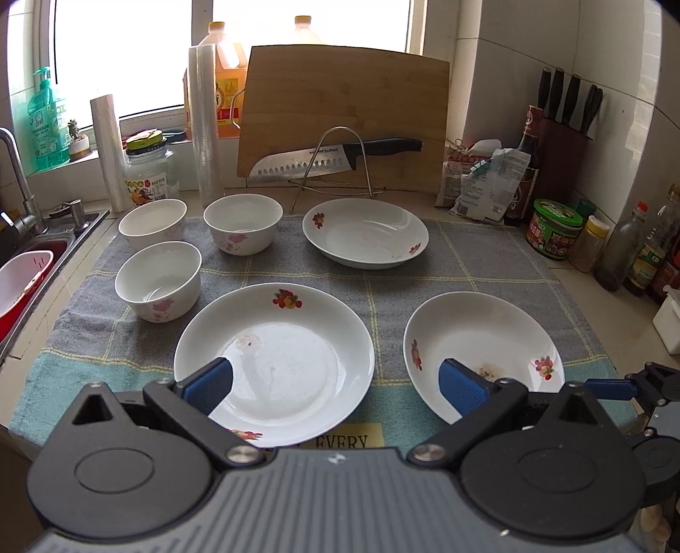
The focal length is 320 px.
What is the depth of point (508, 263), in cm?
45.9
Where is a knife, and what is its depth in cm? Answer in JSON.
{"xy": [338, 158], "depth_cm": 49.5}
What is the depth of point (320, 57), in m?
0.441
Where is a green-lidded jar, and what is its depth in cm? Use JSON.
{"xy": [556, 225], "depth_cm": 44.8}
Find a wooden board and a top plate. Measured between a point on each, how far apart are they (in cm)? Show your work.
Wooden board: pixel (303, 91), depth ≈ 46.4 cm
Top plate: pixel (360, 233), depth ≈ 48.4 cm
Difference across the image ≈ 26.6 cm
Depth difference = 48.4 - 46.4 = 2.0 cm
Distance = √(difference across the image² + depth difference²) = √(26.6² + 2.0²) = 26.7 cm
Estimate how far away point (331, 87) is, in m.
0.461
